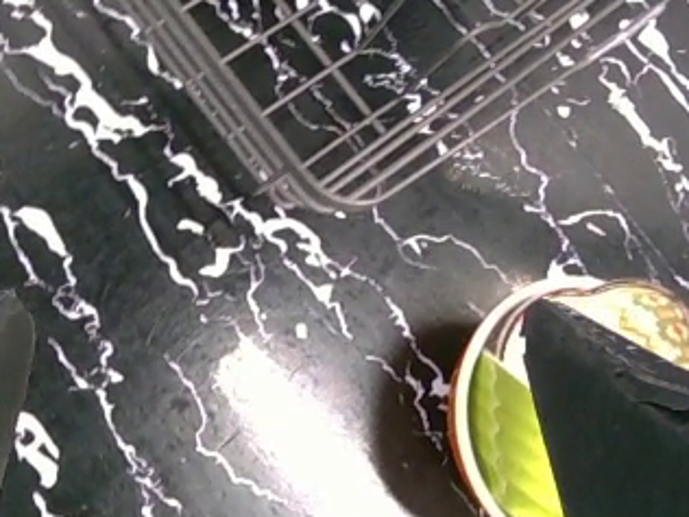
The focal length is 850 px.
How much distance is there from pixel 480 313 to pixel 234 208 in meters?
0.128

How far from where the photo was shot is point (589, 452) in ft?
0.408

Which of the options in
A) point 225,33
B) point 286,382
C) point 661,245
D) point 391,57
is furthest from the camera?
point 661,245

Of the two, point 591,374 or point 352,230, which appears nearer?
point 591,374

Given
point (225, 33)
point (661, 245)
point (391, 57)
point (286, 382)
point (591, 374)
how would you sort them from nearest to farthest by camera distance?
1. point (591, 374)
2. point (286, 382)
3. point (225, 33)
4. point (391, 57)
5. point (661, 245)

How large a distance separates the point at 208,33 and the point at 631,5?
247 millimetres

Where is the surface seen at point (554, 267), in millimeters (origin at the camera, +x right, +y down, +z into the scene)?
(104, 4, 433)

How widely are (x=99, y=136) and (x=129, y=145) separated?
1.4cm

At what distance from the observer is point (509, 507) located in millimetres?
328

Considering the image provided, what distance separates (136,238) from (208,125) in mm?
64

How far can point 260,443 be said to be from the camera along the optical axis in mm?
369

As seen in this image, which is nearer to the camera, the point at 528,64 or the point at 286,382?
the point at 286,382

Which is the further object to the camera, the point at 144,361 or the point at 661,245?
the point at 661,245

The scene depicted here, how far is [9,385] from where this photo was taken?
136 mm

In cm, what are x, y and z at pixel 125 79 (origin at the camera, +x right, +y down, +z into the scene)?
(-10.1, -8.2, 38.1)

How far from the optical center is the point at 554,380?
0.457ft

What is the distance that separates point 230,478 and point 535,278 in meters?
0.178

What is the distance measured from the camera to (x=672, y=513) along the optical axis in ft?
0.325

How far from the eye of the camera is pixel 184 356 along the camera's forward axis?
365mm

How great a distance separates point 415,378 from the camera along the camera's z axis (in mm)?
397

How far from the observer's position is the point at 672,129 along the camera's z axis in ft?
1.560

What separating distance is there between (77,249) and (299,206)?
102 mm

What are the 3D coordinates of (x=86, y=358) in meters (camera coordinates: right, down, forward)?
(-0.108, 0.042, 0.352)
